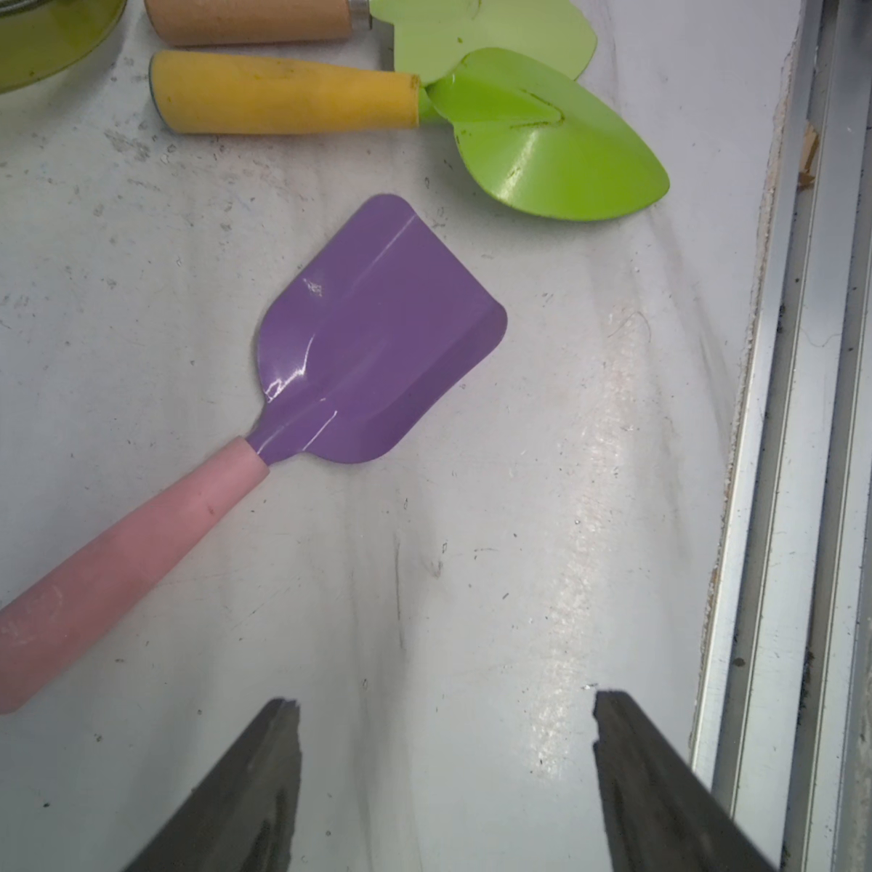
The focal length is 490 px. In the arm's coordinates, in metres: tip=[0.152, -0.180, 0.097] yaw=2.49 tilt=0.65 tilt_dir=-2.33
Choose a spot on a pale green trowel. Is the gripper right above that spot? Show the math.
Pale green trowel: pixel (437, 28)
Spot straight below the gripper: (409, 629)
Gap right in the image ≈ 0.011 m
Gap up in the image ≈ 0.222 m
Image right, in the arm's axes = (cos(yaw), sin(yaw)) = (cos(2.49), sin(2.49)) = (-0.795, 0.606)
Image up, in the arm's axes = (-sin(yaw), cos(yaw)) = (-0.606, -0.795)
Move = gap right · image right + gap up · image up = 0.011 · (-0.795, 0.606) + 0.222 · (-0.606, -0.795) = (-0.143, -0.170) m
Goal = tip + move = (0.152, -0.180) + (-0.143, -0.170) = (0.009, -0.350) m
Distance to move = √((-0.143)² + (-0.170)²) = 0.222 m
Lined up (within 0.02 m)? 0.222 ≥ 0.02, so no
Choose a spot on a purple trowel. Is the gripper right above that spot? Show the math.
Purple trowel: pixel (384, 322)
Spot straight below the gripper: (409, 629)
Gap right in the image ≈ -0.010 m
Gap up in the image ≈ 0.107 m
Image right, in the arm's axes = (cos(yaw), sin(yaw)) = (cos(2.49), sin(2.49)) = (-0.795, 0.606)
Image up, in the arm's axes = (-sin(yaw), cos(yaw)) = (-0.606, -0.795)
Move = gap right · image right + gap up · image up = -0.010 · (-0.795, 0.606) + 0.107 · (-0.606, -0.795) = (-0.057, -0.091) m
Goal = tip + move = (0.152, -0.180) + (-0.057, -0.091) = (0.095, -0.271) m
Distance to move = √((-0.057)² + (-0.091)²) = 0.107 m
Lined up (within 0.02 m)? 0.107 ≥ 0.02, so no
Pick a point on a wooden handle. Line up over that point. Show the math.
Wooden handle: pixel (214, 92)
Spot straight below the gripper: (409, 629)
Gap right in the image ≈ -0.071 m
Gap up in the image ≈ 0.179 m
Image right, in the arm's axes = (cos(yaw), sin(yaw)) = (cos(2.49), sin(2.49)) = (-0.795, 0.606)
Image up, in the arm's axes = (-sin(yaw), cos(yaw)) = (-0.606, -0.795)
Move = gap right · image right + gap up · image up = -0.071 · (-0.795, 0.606) + 0.179 · (-0.606, -0.795) = (-0.052, -0.185) m
Goal = tip + move = (0.152, -0.180) + (-0.052, -0.185) = (0.100, -0.365) m
Distance to move = √((-0.052)² + (-0.185)²) = 0.192 m
Lined up before the move (within 0.02 m)? 0.192 ≥ 0.02, so no
